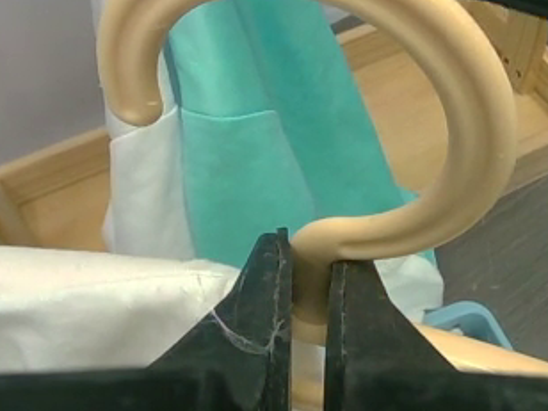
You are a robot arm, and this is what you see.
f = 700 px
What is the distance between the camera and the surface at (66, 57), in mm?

Around 711 mm.

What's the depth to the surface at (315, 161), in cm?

Depth: 49.0 cm.

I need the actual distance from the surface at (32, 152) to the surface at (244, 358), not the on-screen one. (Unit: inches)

Approximately 28.7 in.

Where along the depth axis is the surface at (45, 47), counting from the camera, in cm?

Roughly 69.0 cm.

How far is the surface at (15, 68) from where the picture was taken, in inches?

That's 27.1 in.

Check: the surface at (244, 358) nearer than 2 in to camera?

no

